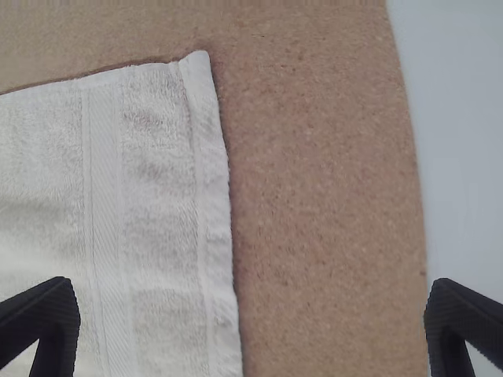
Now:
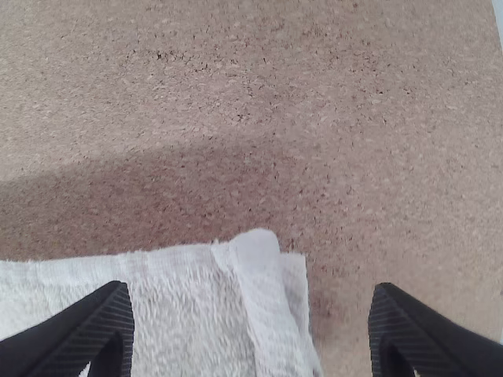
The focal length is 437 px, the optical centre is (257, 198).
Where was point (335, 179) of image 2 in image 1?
[285, 186]
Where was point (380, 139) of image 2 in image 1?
[313, 160]
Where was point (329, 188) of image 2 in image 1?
[281, 192]
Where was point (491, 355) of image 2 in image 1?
on the gripper
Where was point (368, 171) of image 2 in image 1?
[306, 181]
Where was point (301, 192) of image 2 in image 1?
[264, 195]
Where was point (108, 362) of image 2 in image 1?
on the gripper
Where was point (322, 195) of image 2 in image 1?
[277, 196]
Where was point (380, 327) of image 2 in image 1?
on the gripper
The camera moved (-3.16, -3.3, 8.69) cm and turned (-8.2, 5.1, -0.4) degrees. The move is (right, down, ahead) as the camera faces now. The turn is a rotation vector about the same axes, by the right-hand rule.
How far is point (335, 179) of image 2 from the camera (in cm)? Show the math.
Match in image 1: (285, 186)
Lens distortion: small
Corrected for the turn = (285, 186) rotated by (8.2, -5.1, 0.4) degrees = (246, 123)
Shift in x = 246 − 335 = -89 px
Pixels from centre = 246 − 257 = -11 px
Depth = (focal length × move right − pixels from centre × move ahead) / shift = (437 × (-3.16) − (-11) × 8.69) / (-89) = (-1380.92 − (-95.59)) / (-89) = -1285.33 / (-89) = 14.4 cm
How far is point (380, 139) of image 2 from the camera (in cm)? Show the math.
Match in image 1: (313, 160)
Lens distortion: too large to triangulate
Depth by eye ≈ 14.1 cm
